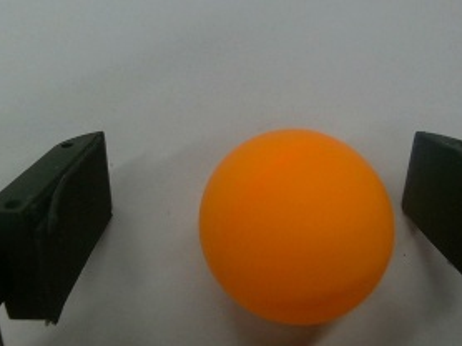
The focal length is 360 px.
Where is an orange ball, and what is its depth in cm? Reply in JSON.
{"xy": [296, 213], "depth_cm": 6.8}
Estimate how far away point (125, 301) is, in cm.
9.2
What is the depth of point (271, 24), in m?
0.133
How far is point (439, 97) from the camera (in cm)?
11.7
